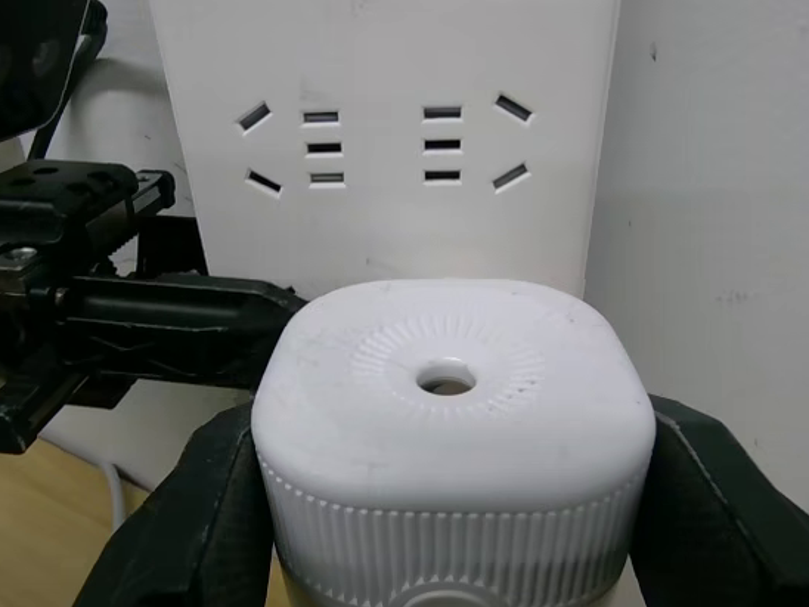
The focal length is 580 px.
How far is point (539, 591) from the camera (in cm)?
7.3
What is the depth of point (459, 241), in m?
0.120
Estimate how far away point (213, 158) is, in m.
0.116
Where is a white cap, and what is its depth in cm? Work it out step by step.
Pixel: (455, 526)
Endpoints: (266, 479), (641, 479)
Apparent size = 641 − 266 = 375 px
Actual size ≈ 4.8 cm
Depth = focal length × actual size / apparent size = 580 × 4.8 / 375 = 7.4 cm
